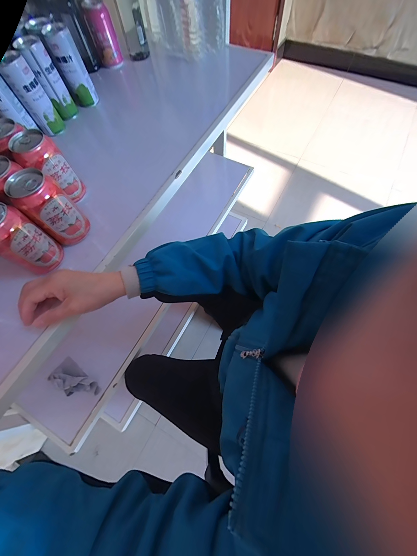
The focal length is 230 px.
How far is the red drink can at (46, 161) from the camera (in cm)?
38.9
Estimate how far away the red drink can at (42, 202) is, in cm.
35.3
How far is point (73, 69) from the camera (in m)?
0.490
